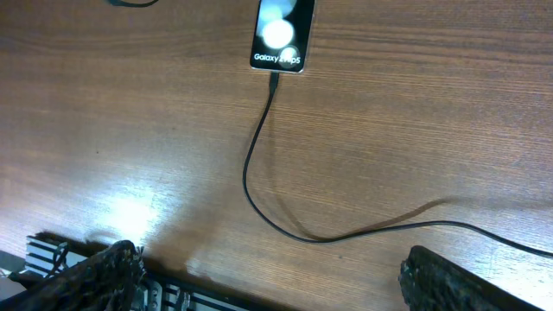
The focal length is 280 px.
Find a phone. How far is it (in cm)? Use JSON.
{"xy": [285, 15], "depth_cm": 33.7}
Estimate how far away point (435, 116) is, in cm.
29.5
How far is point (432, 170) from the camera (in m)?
0.299
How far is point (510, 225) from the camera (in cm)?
27.9
